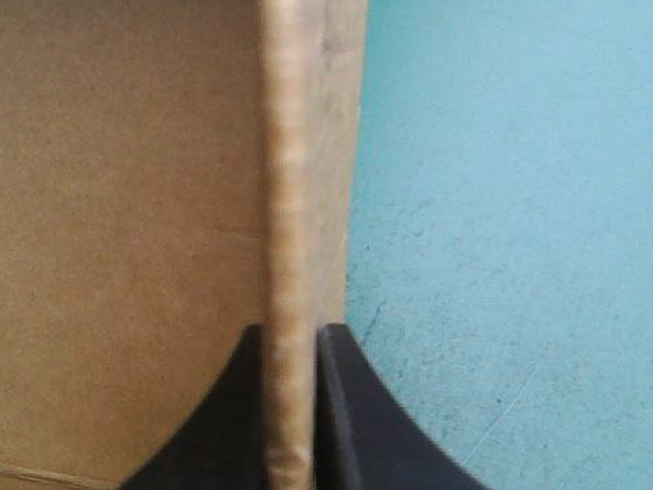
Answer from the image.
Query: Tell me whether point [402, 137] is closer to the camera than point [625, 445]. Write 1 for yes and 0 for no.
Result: 0
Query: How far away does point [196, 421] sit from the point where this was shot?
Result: 8.8 centimetres
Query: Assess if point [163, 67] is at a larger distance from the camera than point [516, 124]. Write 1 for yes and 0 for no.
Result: 0
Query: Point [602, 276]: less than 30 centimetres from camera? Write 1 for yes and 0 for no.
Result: 0
